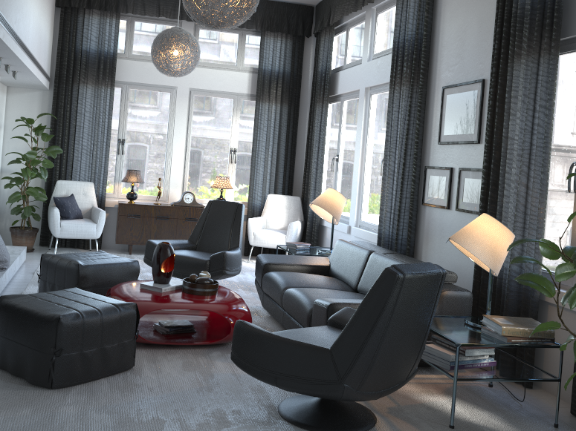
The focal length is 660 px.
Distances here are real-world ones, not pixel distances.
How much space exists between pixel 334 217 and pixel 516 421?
2.99m

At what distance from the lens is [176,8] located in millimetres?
7877

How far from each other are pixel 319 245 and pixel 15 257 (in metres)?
3.54

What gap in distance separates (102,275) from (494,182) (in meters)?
2.85

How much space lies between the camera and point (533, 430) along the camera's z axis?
337cm

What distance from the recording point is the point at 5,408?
299cm

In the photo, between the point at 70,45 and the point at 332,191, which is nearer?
the point at 332,191

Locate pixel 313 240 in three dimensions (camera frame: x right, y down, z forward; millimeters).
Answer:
(300, 299, 7989)

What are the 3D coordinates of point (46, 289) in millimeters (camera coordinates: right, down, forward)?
(-1841, 567, 4985)

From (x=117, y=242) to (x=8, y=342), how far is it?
4.29 m

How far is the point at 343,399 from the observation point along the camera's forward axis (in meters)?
2.94

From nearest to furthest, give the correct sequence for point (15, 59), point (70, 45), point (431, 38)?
point (15, 59) → point (431, 38) → point (70, 45)

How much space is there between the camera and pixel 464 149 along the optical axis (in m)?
4.99

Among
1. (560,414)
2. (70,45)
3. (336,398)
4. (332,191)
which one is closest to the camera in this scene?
(336,398)

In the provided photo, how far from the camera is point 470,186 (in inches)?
191

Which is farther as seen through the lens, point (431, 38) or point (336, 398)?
point (431, 38)

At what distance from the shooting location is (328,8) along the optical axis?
25.5 feet

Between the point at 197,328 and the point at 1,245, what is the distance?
6.51 feet

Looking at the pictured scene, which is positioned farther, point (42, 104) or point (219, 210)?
point (42, 104)

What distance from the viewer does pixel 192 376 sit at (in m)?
3.65

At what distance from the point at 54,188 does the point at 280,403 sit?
5.17 m

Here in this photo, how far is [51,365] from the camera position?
10.6 ft

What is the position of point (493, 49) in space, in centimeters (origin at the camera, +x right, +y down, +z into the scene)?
(140, -114, 450)
